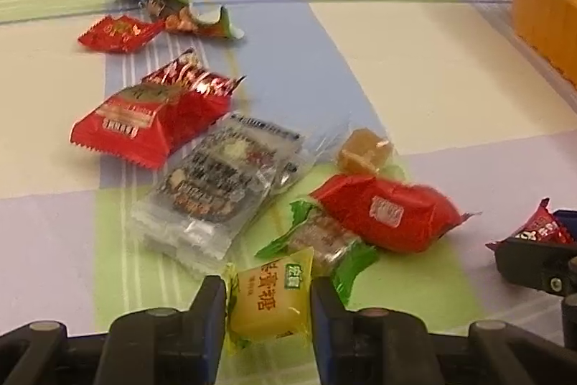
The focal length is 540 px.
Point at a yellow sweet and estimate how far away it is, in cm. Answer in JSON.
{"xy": [267, 297], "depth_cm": 15.2}
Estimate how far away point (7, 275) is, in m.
0.195
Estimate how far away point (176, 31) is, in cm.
34.5
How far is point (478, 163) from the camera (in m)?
0.271
